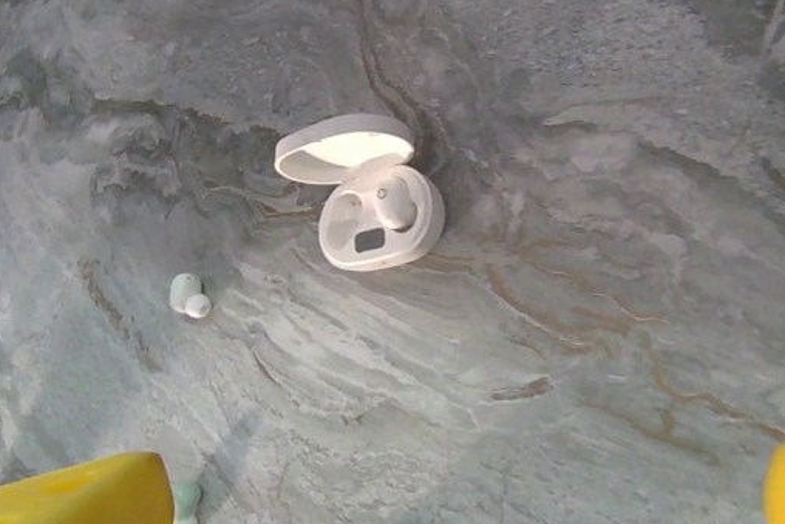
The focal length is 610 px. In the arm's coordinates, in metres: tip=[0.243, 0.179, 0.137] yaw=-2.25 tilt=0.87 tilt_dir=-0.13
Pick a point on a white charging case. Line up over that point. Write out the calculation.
White charging case: pixel (371, 215)
Going straight down, the gripper lands at: (668, 440)
Gap right in the image: about -0.106 m
Gap up in the image: about 0.091 m
Image right, in the arm's axes = (cos(yaw), sin(yaw)) = (cos(-2.25), sin(-2.25)) = (-0.628, -0.778)
Image up, in the arm's axes = (-sin(yaw), cos(yaw)) = (0.778, -0.628)
Move = gap right * image right + gap up * image up = -0.106 * (-0.628, -0.778) + 0.091 * (0.778, -0.628) = (0.137, 0.025) m
Goal = tip + move = (0.243, 0.179) + (0.137, 0.025) = (0.380, 0.204) m
Distance to move = sqrt(0.137^2 + 0.025^2) = 0.139 m
Lined up before moving (within 0.02 m)? 0.139 >= 0.02, so no
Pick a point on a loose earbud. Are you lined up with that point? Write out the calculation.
Loose earbud: pixel (189, 296)
Going straight down, the gripper lands at: (668, 440)
Gap right in the image: about -0.236 m
Gap up in the image: about 0.073 m
Image right, in the arm's axes = (cos(yaw), sin(yaw)) = (cos(-2.25), sin(-2.25)) = (-0.628, -0.778)
Image up, in the arm's axes = (-sin(yaw), cos(yaw)) = (0.778, -0.628)
Move = gap right * image right + gap up * image up = -0.236 * (-0.628, -0.778) + 0.073 * (0.778, -0.628) = (0.205, 0.138) m
Goal = tip + move = (0.243, 0.179) + (0.205, 0.138) = (0.448, 0.317) m
Distance to move = sqrt(0.205^2 + 0.138^2) = 0.247 m
Lined up (within 0.02 m)? 0.247 >= 0.02, so no
